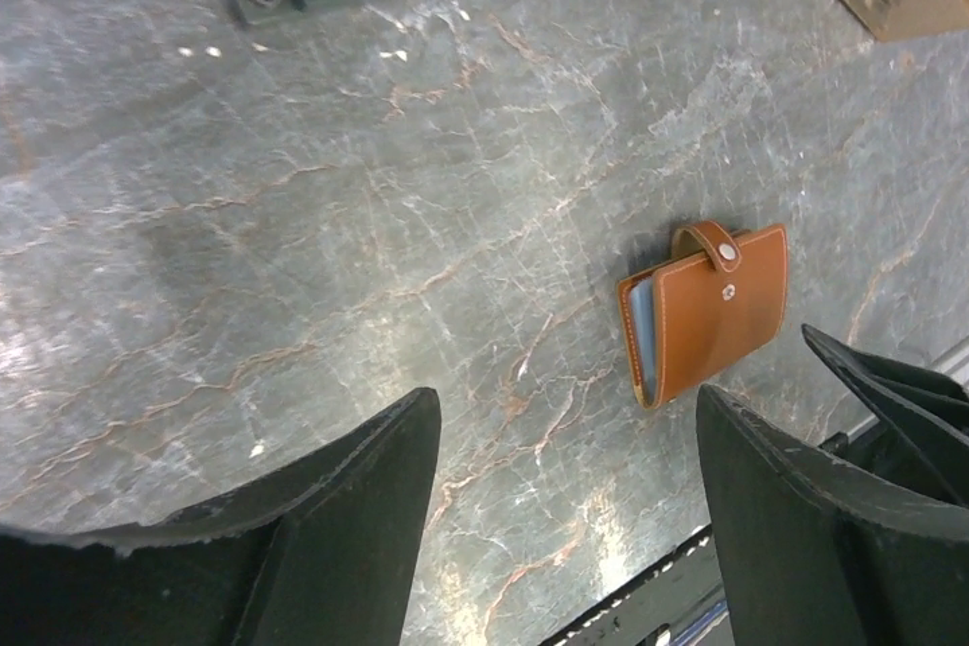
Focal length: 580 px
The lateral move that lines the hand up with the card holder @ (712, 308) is 2.9 inches to the right.
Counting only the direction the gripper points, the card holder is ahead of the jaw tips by 4.4 inches.
